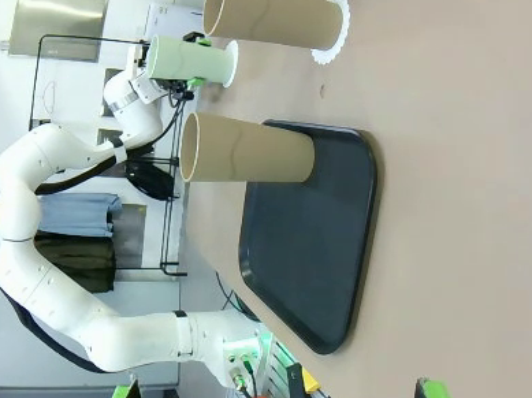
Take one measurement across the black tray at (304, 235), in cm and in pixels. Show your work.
Physical size: about 26.4 cm
Opposite edges: (291, 328), (320, 127)
Size in pixels = sqrt((320 - 291)^2 + (328 - 127)^2) = 203 px
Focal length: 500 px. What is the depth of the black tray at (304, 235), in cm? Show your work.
Depth = focal length * physical size / size in pixels = 500 * 26.4 / 203 = 65.0 cm
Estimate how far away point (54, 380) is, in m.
4.387
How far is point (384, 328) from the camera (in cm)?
48.8
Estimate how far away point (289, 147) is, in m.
0.601
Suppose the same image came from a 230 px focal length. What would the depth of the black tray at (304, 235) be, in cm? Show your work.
Depth = focal length * physical size / size in pixels = 230 * 26.4 / 203 = 29.9 cm
